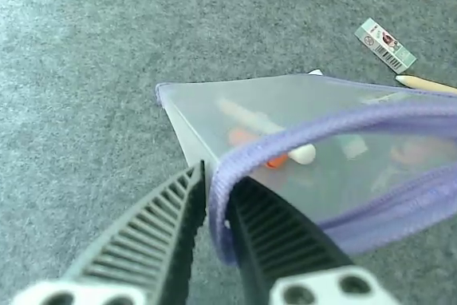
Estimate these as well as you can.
1. wondering how long the eraser near <387, 45> is
(in cm) Format: JSON
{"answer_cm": 6.2}
